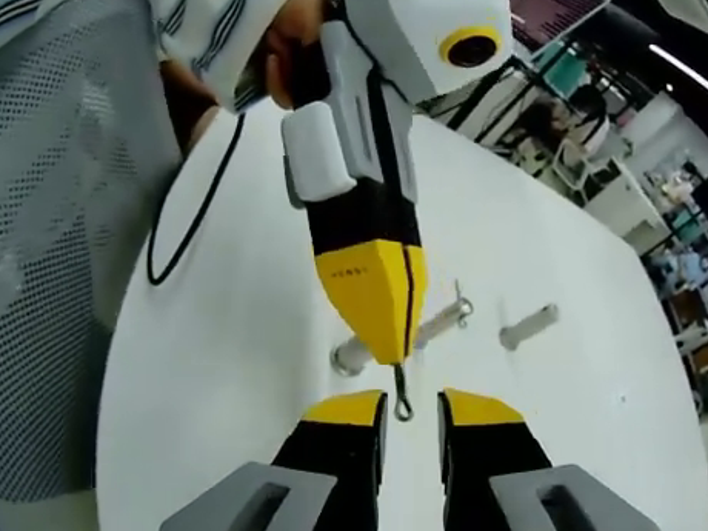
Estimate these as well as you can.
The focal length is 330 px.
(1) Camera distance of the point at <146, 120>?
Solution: about 19.7 centimeters
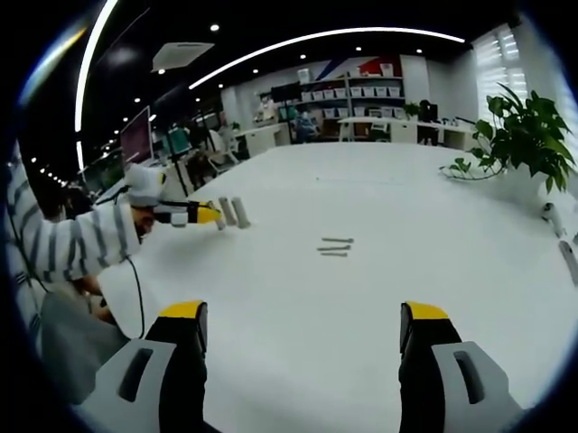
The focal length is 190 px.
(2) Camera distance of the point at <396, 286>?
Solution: about 21.3 centimeters
